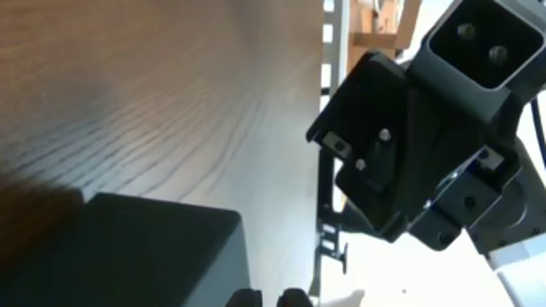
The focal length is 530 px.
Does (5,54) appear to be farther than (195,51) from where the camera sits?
No

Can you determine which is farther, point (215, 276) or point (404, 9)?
point (404, 9)

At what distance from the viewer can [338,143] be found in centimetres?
30.2

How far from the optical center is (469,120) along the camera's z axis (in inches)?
10.24

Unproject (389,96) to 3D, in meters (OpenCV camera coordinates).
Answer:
(0.059, -0.030, 0.272)

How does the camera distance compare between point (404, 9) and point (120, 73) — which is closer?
point (120, 73)

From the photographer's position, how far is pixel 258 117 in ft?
1.882

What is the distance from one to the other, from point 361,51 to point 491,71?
90.6 centimetres

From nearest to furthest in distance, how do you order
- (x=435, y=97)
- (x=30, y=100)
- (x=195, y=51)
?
(x=30, y=100) → (x=435, y=97) → (x=195, y=51)

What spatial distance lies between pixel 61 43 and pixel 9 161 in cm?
6.1

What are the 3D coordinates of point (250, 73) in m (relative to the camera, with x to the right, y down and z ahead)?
(-0.023, -0.081, 0.531)

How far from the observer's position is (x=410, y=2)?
1.134 metres

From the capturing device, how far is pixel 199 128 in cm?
41.9

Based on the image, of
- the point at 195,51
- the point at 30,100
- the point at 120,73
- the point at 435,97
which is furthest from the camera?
the point at 195,51

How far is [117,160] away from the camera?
0.306 metres

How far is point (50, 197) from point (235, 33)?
26.8cm

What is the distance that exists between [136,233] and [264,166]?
37.7 centimetres

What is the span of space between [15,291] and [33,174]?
0.171 feet

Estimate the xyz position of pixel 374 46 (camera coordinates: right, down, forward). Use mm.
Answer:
(221, -233, 1156)

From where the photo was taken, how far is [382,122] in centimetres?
27.9

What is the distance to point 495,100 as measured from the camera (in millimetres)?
260

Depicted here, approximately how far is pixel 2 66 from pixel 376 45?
40.19 inches

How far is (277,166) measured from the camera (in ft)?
2.229
